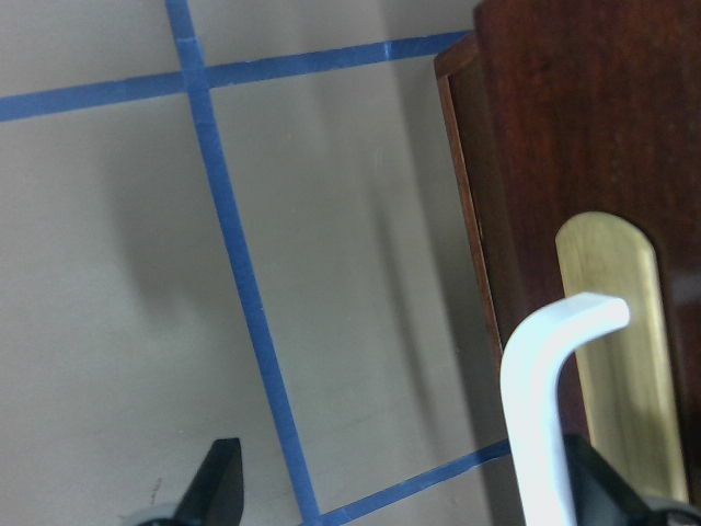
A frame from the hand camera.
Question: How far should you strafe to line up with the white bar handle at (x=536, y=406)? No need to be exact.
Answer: Right: 35 mm

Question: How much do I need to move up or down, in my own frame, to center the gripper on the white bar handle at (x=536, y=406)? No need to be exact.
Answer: Up: 24 mm

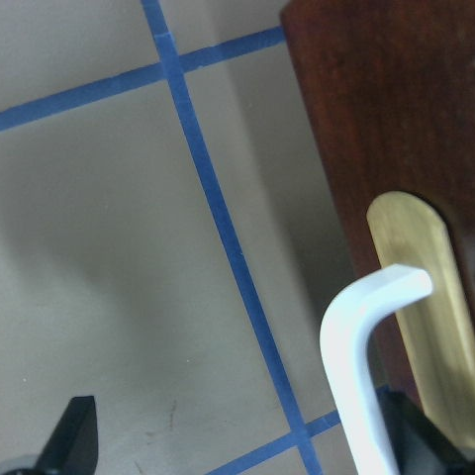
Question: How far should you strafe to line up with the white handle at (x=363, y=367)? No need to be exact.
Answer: Right: 38 mm

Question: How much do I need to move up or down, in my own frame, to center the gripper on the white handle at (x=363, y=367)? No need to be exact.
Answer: Up: 21 mm

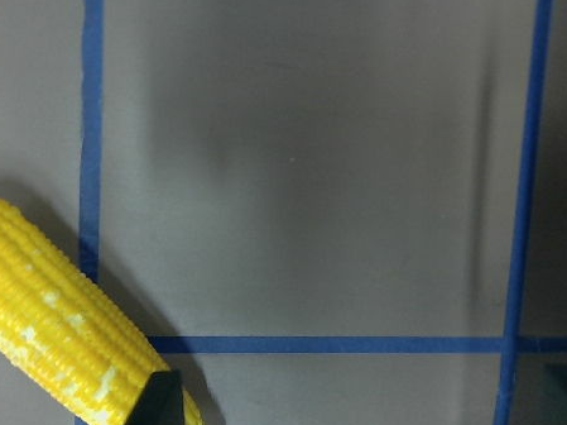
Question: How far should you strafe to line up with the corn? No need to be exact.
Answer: Left: 132 mm

